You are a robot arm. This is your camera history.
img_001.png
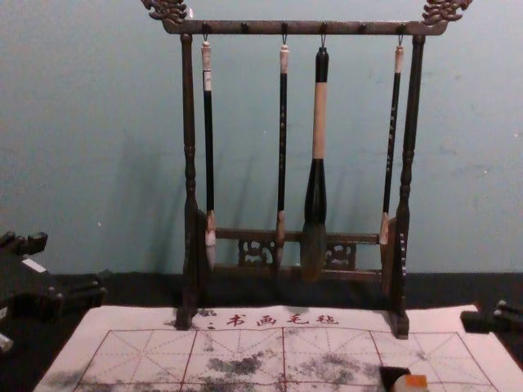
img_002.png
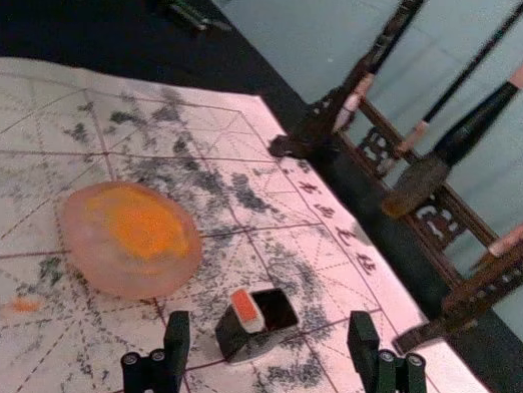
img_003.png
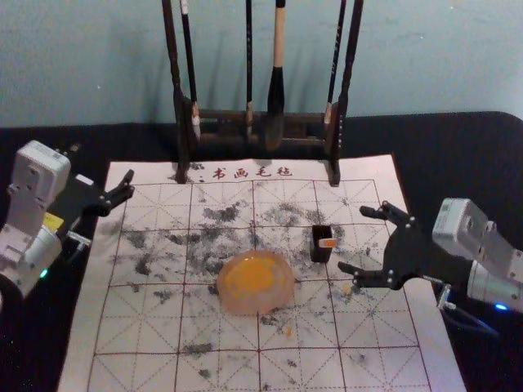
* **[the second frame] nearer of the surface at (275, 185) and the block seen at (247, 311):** the block seen at (247, 311)
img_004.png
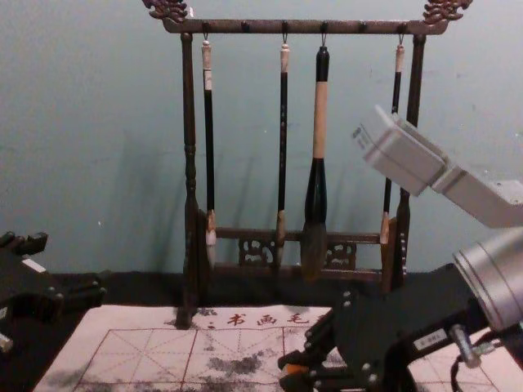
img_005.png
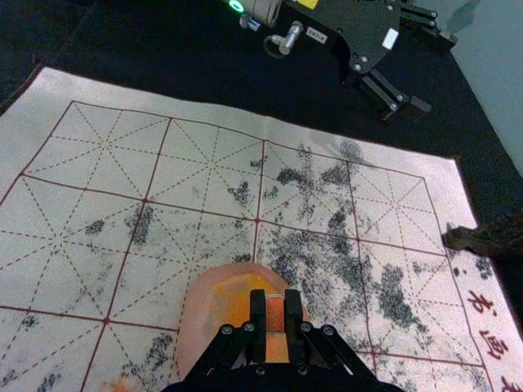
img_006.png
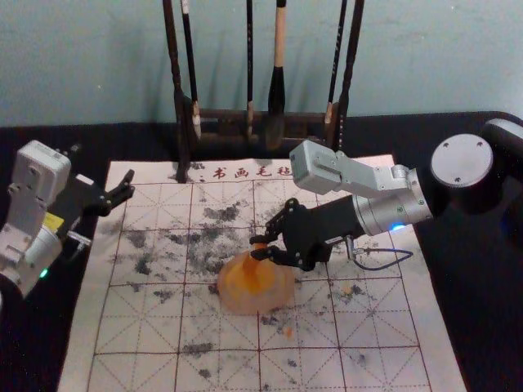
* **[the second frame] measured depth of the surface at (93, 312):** 23.6cm
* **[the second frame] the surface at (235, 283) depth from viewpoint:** 30.4cm
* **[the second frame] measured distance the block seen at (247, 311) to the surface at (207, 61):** 46.8cm
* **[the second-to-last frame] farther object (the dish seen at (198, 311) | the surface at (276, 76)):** the surface at (276, 76)
